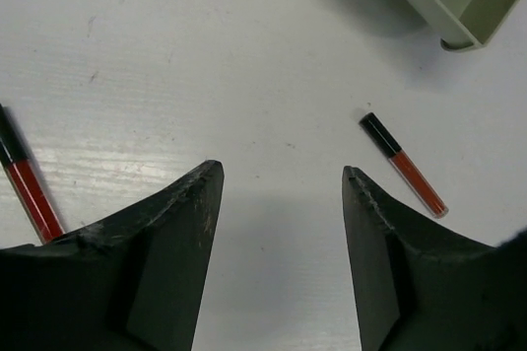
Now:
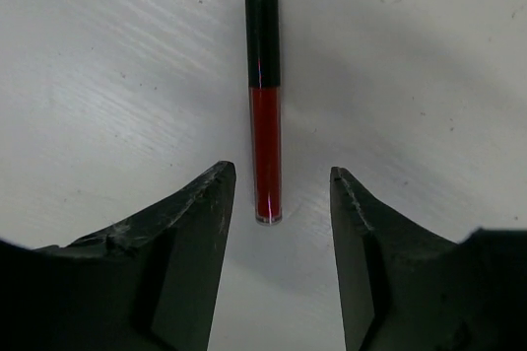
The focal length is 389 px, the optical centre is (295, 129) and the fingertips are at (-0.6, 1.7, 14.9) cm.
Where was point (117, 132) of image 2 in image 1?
out of view
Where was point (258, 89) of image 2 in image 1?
[11, 163]
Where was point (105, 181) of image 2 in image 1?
out of view
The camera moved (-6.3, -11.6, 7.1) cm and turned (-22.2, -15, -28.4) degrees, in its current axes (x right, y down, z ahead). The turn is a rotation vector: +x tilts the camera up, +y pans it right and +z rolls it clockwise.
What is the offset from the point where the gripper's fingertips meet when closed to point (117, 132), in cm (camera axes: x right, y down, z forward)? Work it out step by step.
Match in image 1: out of view, so can't triangulate
Depth: about 17.4 cm
Right of the camera = (x - centre x) * depth / focal length = (117 - 295) * 17.4 / 389 = -8.0 cm
Down from the camera = (y - centre y) * depth / focal length = (132 - 129) * 17.4 / 389 = 0.1 cm
From the fingertips = (right, down, depth) - fingertips = (-8.0, 0.1, 17.4) - (-0.6, 1.7, 14.9) = (-7.4, -1.6, 2.5) cm
Would the fingertips close on that exact spot? no
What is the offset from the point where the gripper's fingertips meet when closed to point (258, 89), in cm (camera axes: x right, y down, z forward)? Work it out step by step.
Match in image 1: (11, 163)
Lens distortion: small
With the camera's turn undone = (11, 163) rotated by (22.2, 15, 28.4) degrees = (175, -93)
Shift in y = -93 - 89 = -182 px
Pixels from centre = -93 - 129 = -222 px
Depth = (focal length * move down - pixels from centre * move ahead) / shift = (389 * (-11.6) - (-222) * 7.1) / (-182) = (-4512.4 - (-1576.2)) / (-182) = -2936.2 / (-182) = 16.1 cm
Right of the camera = (x - centre x) * depth / focal length = (258 - 295) * 16.1 / 389 = -1.5 cm
Down from the camera = (y - centre y) * depth / focal length = (89 - 129) * 16.1 / 389 = -1.7 cm
From the fingertips = (right, down, depth) - fingertips = (-1.5, -1.7, 16.1) - (-0.6, 1.7, 14.9) = (-0.9, -3.4, 1.2) cm
Would the fingertips close on that exact spot? no
